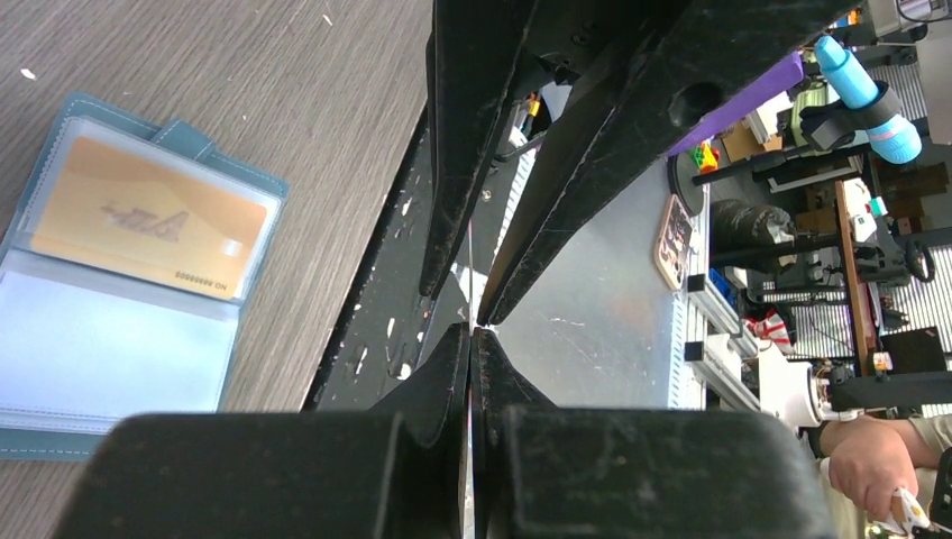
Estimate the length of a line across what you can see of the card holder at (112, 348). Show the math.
Physical size: about 15.8 cm
Opposite edges: (67, 455), (176, 120)
Size in pixels = sqrt((176 - 67)^2 + (455 - 120)^2) = 352 px
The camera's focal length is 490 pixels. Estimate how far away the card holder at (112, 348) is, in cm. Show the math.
Distance = focal length * physical size / size in pixels = 490 * 15.8 / 352 = 22.0 cm
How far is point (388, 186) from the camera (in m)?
0.366
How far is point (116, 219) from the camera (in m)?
0.221
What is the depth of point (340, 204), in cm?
33.3
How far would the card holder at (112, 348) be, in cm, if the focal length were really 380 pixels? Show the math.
Distance = focal length * physical size / size in pixels = 380 * 15.8 / 352 = 17.1 cm
